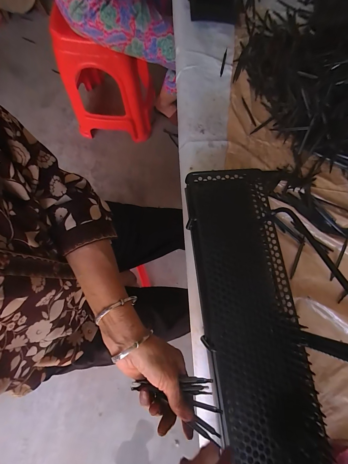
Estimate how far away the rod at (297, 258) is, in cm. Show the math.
Edges: (302, 242), (290, 278)
True size ~ 8.0 cm
Size in pixels = sqrt((302 - 290)**2 + (278 - 242)**2) = 38 px
Focal length ~ 220 px
Depth = focal length * true size / size in pixels = 220 * 8.0 / 38 = 46.3 cm
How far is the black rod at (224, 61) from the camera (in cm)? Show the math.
Edges: (226, 48), (220, 77)
True size ~ 7.6 cm
Size in pixels = sqrt((226 - 220)**2 + (77 - 48)**2) = 30 px
Depth = focal length * true size / size in pixels = 220 * 7.6 / 30 = 55.7 cm
